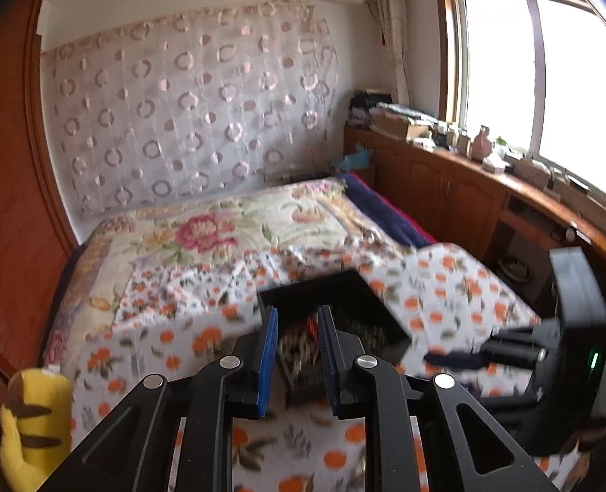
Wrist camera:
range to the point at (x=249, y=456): 17 cm
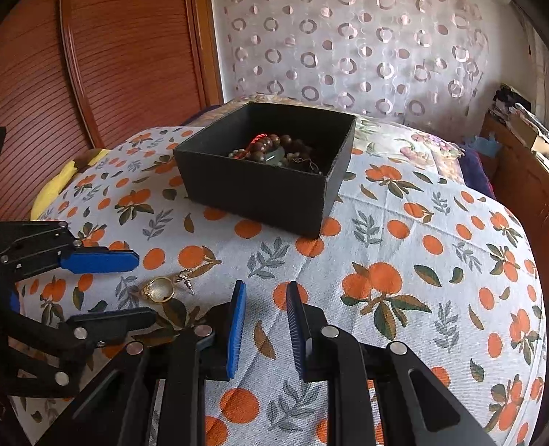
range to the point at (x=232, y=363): 7 cm
